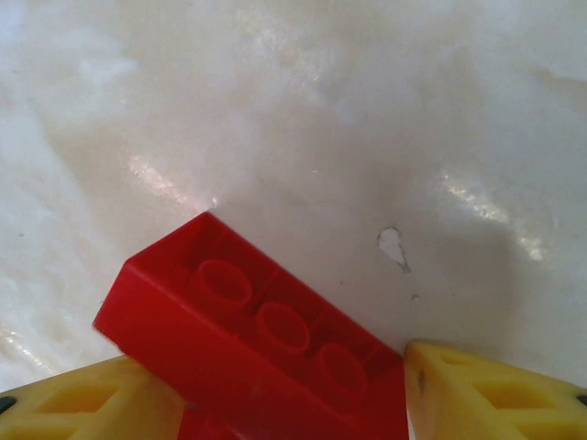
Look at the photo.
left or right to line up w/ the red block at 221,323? left
